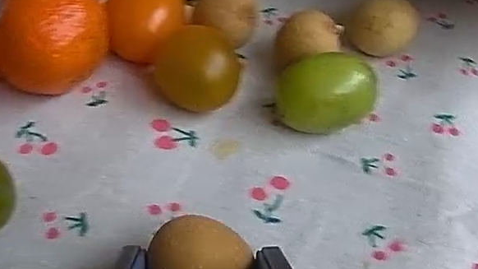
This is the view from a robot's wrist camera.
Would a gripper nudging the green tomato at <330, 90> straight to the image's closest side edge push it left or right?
right
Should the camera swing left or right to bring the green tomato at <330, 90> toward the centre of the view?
right
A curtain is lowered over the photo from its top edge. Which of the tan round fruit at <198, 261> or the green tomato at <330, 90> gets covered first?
the green tomato
